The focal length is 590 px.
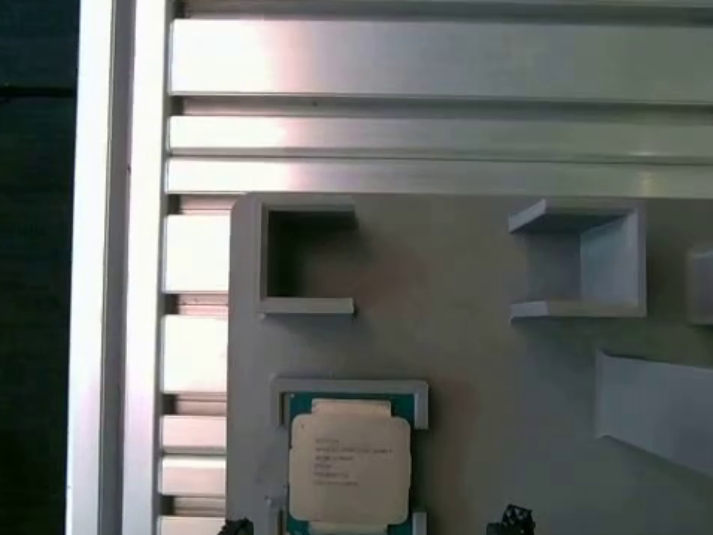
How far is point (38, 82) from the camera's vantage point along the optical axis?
3.620 ft

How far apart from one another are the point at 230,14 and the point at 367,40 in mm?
58

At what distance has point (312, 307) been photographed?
189mm

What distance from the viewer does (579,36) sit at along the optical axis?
24.4cm

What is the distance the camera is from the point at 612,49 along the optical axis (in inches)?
9.60

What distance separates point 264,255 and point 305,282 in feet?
0.135

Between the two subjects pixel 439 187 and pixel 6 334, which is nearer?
pixel 439 187

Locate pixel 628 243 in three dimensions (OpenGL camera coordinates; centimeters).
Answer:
(8.8, 0.8, -19.5)

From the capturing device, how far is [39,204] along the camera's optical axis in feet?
3.479

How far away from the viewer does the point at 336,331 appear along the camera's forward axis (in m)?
0.226

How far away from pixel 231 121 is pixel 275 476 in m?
0.141

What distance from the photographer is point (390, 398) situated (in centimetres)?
21.3

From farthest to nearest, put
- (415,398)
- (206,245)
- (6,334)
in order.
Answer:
1. (6,334)
2. (206,245)
3. (415,398)

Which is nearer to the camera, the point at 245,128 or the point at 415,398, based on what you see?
the point at 415,398

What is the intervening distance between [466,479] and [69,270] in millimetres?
1000

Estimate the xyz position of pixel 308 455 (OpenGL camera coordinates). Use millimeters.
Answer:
(-17, -67, -206)

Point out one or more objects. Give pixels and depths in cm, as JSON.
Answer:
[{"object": "cpu", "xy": [349, 464], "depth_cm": 20.6}]

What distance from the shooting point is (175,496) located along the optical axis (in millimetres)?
227
